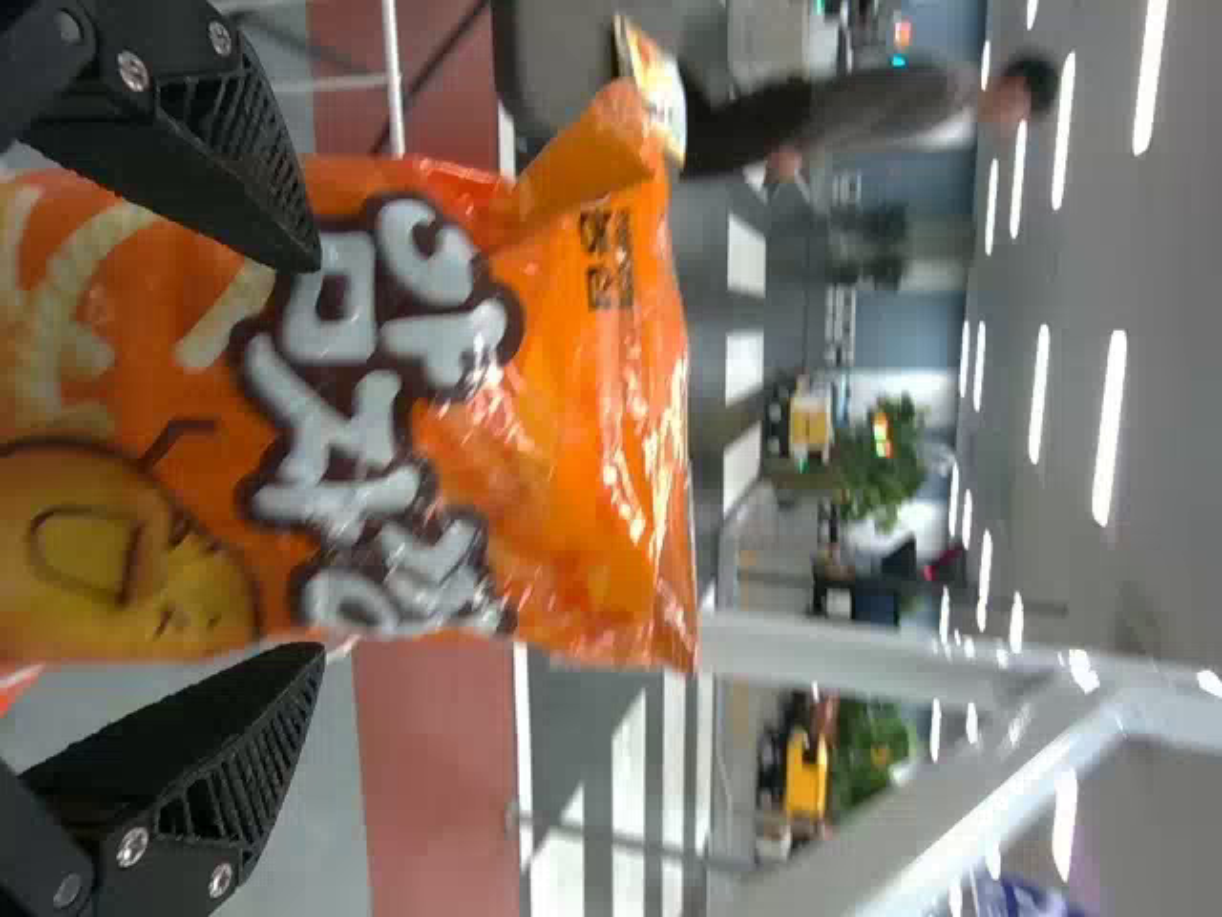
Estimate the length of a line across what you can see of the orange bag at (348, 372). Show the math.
Actual size ≈ 12.1 cm
Opposite edges: (348, 161), (348, 631)
Size in the image = 631 - 161 = 470 px
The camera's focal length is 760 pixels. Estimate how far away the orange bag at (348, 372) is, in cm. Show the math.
Distance from the camera = focal length * actual size / size in the image = 760 * 12.1 / 470 = 19.6 cm
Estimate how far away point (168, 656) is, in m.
0.19
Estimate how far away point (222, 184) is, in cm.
12.9
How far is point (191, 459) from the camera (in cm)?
18.2
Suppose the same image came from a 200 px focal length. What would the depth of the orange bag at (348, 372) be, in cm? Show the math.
Distance from the camera = focal length * actual size / size in the image = 200 * 12.1 / 470 = 5.1 cm
